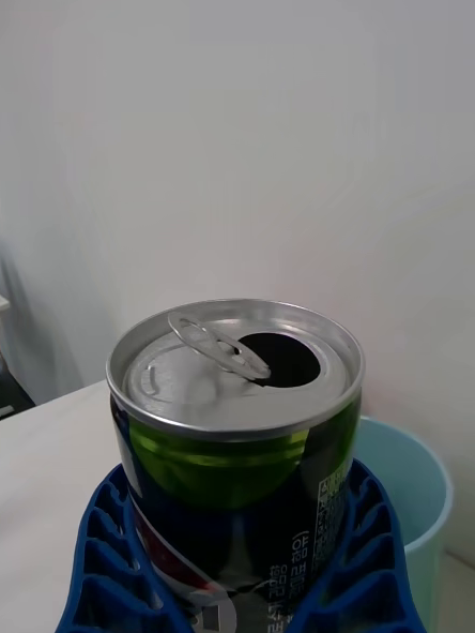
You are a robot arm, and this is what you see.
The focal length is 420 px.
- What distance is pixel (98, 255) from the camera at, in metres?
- 1.04 metres.
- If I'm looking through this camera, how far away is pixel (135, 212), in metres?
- 0.82 metres.
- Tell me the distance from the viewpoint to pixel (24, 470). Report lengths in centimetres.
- 73 centimetres.
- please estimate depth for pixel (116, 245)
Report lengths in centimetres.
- 94 centimetres.
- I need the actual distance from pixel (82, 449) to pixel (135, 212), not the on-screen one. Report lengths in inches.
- 18 inches.
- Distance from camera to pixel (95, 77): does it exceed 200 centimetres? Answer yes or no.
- No.
